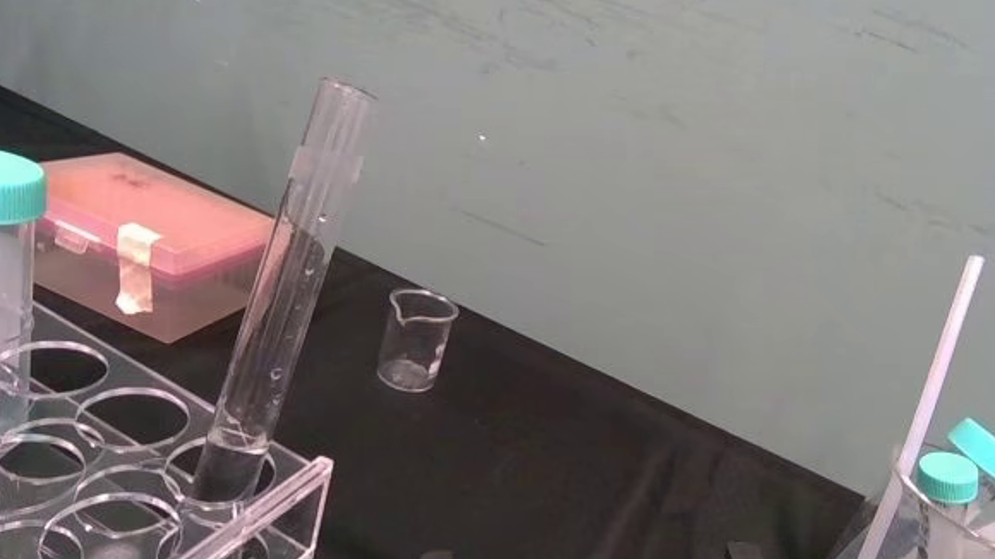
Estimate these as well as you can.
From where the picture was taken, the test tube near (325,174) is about 7 inches away.
